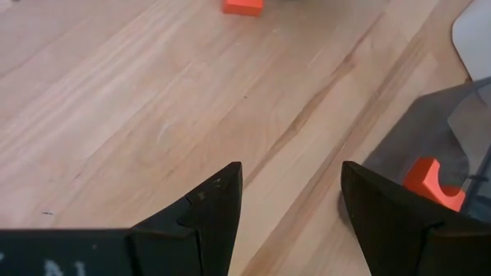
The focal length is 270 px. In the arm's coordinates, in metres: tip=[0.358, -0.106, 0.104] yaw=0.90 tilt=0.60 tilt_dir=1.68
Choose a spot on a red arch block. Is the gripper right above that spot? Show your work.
Red arch block: at (421, 181)
Going straight down, the gripper lands at: (221, 163)
Gap right in the image ~ 0.176 m
Gap up in the image ~ -0.019 m
Image right, in the arm's axes = (cos(yaw), sin(yaw)) = (cos(0.90), sin(0.90)) = (0.622, 0.783)
Image up, in the arm's axes = (-sin(yaw), cos(yaw)) = (-0.783, 0.622)
Move = gap right * image right + gap up * image up = 0.176 * (0.622, 0.783) + (-0.019) * (-0.783, 0.622) = (0.124, 0.126) m
Goal = tip + move = (0.358, -0.106) + (0.124, 0.126) = (0.482, 0.020) m
Distance to move = sqrt(0.124**2 + 0.126**2) = 0.177 m
Lined up (within 0.02 m)? 0.177 >= 0.02, so no
